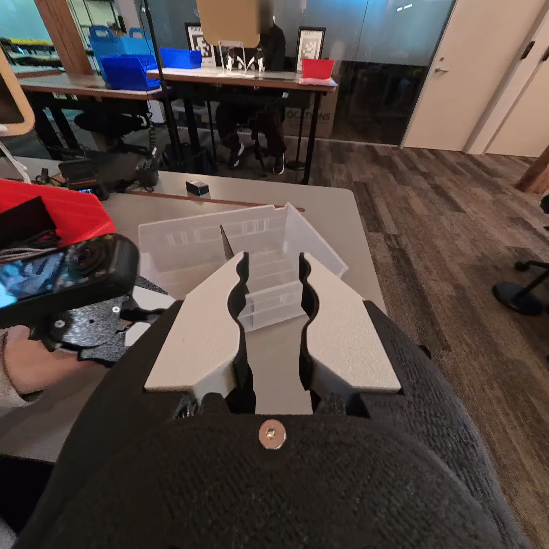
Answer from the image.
Quick sanity check: the surface at (197, 39) more than 1.2 meters out from the camera?
[1] Yes
[2] No
Answer:
1
Quick sanity check: the surface at (332, 133) more than 2 meters out from the camera?
[1] Yes
[2] No
Answer:
1
Quick sanity check: the surface at (108, 130) more than 4 meters out from the camera?
[1] Yes
[2] No
Answer:
2
Quick sanity check: the surface at (544, 144) more than 1 meter out from the camera?
[1] No
[2] Yes
Answer:
2
